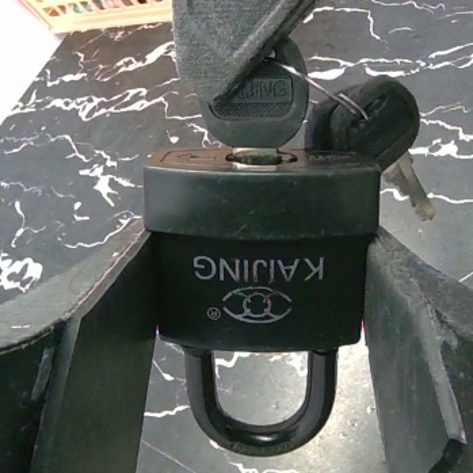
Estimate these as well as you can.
(1) Viewed from the camera, which direction does the black-headed key at (381,134) move if it trades places with the padlock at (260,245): left or right? Answer in JSON.
Solution: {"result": "left"}
(2) From the viewpoint of someone looking back toward the camera, is the black-headed key at (381,134) left of the padlock? Answer in JSON.
Solution: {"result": "yes"}
(3) Sweeping a ruler's edge bottom-to-top across the picture, which object does it meet first, the padlock or the black-headed key at (381,134)? Answer in JSON.
Solution: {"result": "the padlock"}
